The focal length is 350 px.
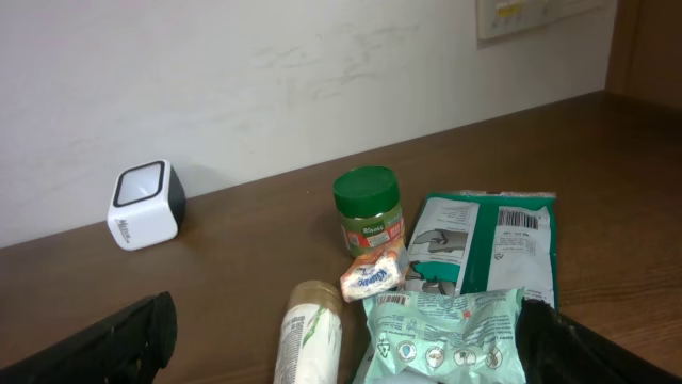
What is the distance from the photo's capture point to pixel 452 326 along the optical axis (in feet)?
0.793

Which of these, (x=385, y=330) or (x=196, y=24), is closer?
(x=385, y=330)

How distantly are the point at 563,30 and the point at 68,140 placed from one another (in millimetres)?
837

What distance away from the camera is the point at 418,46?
0.555 m

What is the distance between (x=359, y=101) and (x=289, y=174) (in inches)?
7.01

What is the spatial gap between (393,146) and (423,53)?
0.162m

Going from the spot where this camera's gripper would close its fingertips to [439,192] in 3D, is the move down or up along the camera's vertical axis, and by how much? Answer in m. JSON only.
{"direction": "up", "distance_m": 0.032}

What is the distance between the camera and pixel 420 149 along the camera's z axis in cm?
58.7

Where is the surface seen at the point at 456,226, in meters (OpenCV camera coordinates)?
(0.125, 0.038, 0.364)

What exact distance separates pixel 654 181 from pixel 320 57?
461 millimetres

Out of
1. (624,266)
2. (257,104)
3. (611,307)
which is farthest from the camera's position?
(257,104)

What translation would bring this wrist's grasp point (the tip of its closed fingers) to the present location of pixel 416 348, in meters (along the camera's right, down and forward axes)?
(0.051, 0.067, 0.128)

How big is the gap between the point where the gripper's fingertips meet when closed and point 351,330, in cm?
22.5

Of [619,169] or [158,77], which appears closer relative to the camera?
[619,169]

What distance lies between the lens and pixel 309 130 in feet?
1.971

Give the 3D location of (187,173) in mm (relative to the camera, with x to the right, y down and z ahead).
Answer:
(-267, -31, 611)

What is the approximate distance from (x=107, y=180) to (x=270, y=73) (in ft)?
1.132

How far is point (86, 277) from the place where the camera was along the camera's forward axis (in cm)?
47.5

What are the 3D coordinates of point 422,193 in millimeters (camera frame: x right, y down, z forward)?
(114, 4, 468)

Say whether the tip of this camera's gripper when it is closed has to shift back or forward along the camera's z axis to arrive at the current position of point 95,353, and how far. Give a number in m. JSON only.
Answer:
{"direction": "back", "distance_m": 0.026}

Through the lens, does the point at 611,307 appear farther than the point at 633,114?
No

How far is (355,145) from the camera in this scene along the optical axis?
0.623 m

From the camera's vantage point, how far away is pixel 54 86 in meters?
0.523

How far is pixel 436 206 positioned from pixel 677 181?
258 millimetres

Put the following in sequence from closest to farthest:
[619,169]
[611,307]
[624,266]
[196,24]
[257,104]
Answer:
[611,307] < [624,266] < [619,169] < [196,24] < [257,104]

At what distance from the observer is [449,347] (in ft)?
0.725

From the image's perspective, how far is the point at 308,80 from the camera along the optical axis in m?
0.560
